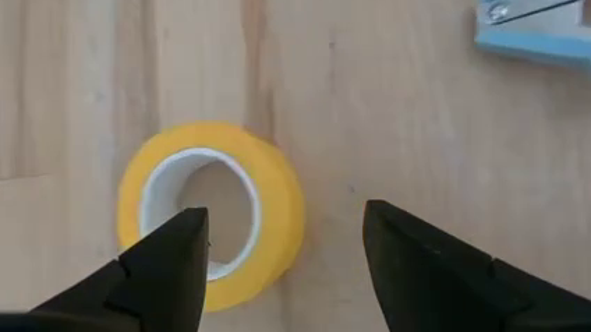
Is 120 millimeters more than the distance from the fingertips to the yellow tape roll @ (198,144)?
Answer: Yes.
